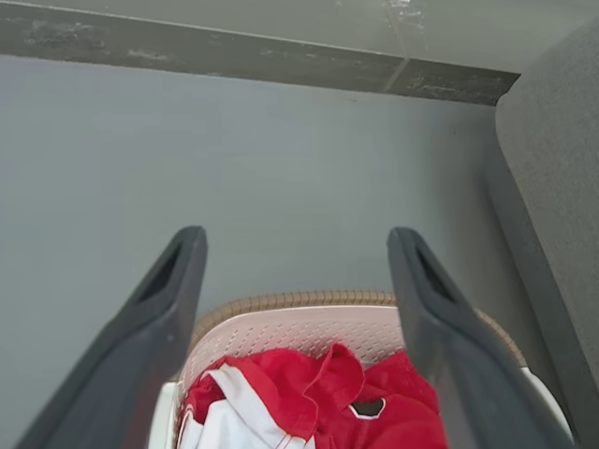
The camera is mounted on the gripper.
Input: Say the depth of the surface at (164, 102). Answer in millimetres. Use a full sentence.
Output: The z-distance from the camera to the surface at (164, 102) is 539 mm.
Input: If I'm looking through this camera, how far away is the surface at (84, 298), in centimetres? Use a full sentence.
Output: The estimated depth of the surface at (84, 298) from the camera is 41.6 cm.
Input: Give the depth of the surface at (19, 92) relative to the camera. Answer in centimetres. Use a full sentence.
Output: In this image, the depth of the surface at (19, 92) is roughly 48.0 cm.
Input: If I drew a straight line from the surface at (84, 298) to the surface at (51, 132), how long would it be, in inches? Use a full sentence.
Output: A string stretched from the surface at (84, 298) to the surface at (51, 132) would measure 7.4 in.
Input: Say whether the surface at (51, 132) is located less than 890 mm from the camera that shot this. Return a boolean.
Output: True
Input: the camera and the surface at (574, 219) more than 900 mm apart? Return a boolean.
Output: False
